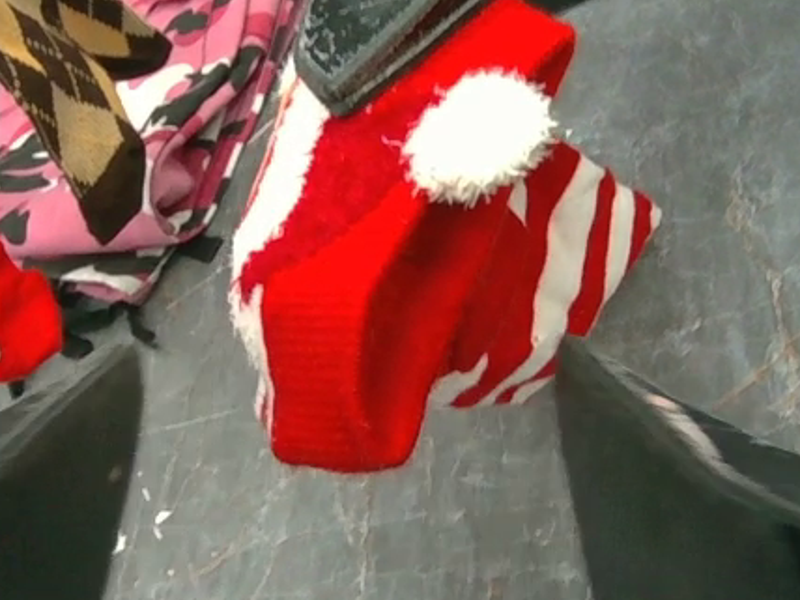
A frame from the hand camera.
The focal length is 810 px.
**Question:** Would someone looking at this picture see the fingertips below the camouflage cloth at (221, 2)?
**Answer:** Yes.

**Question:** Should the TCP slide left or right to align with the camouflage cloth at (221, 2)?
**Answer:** Should be left.

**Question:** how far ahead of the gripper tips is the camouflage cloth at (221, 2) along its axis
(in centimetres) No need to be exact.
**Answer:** The camouflage cloth at (221, 2): 36 centimetres.

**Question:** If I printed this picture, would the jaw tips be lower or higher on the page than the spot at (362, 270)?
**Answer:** The jaw tips are lower in the picture.

